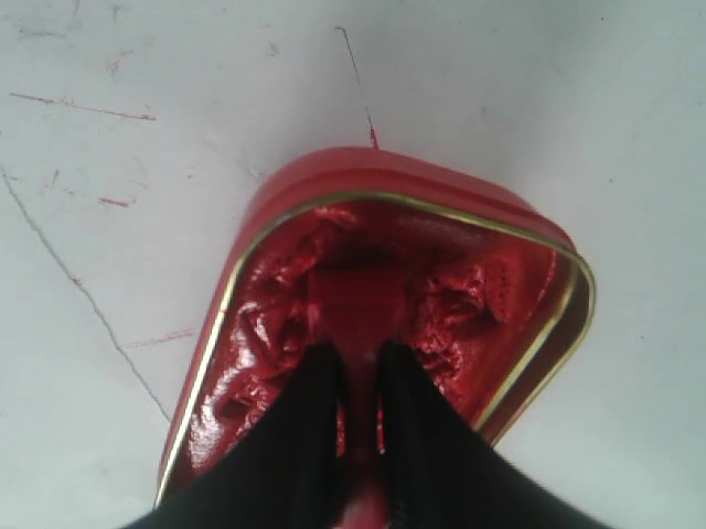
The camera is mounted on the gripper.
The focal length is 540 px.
the spot at (455, 418) distance from the spot at (528, 54) (cm): 14
the spot at (455, 418) or the spot at (649, 503) in front: spot at (455, 418)
depth of the spot at (632, 391) (cm): 23
less depth (the spot at (330, 55) vs the spot at (162, 446)): spot at (330, 55)
